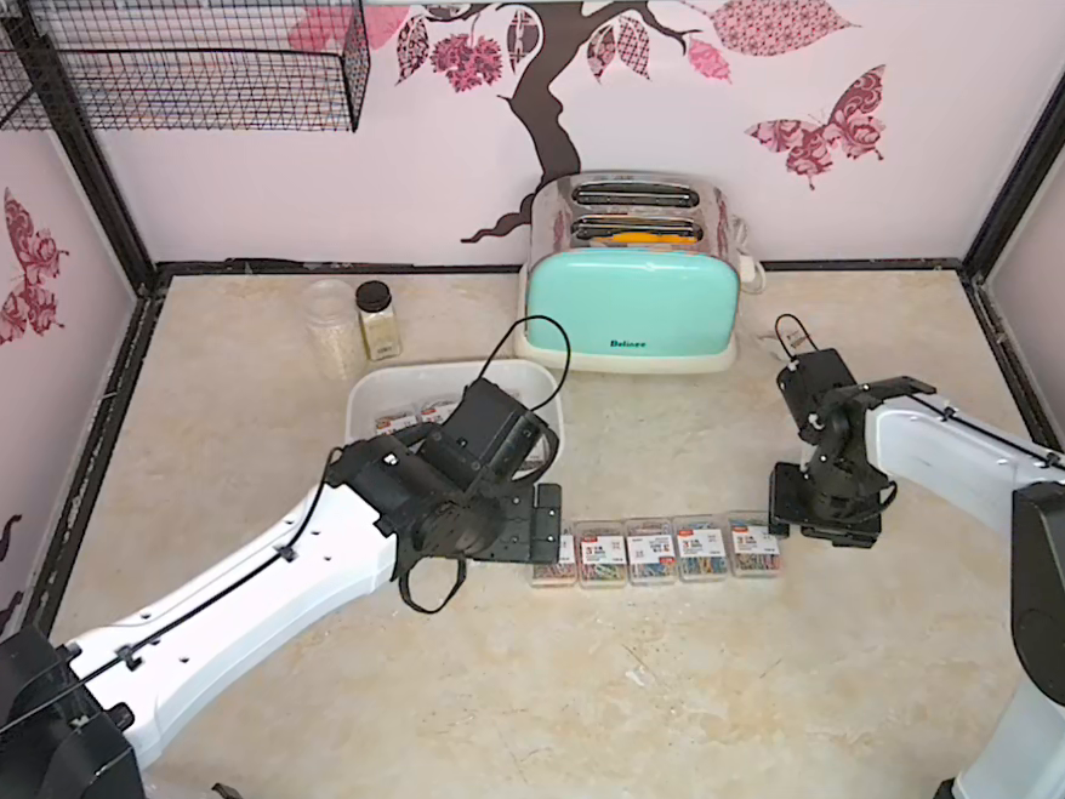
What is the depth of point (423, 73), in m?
1.06
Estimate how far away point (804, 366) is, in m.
0.81
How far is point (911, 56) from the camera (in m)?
1.05
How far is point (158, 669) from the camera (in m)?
0.44
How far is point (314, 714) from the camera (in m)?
0.86
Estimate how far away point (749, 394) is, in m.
1.10
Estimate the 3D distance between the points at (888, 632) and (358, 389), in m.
0.63
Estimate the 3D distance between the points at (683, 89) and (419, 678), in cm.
73.9
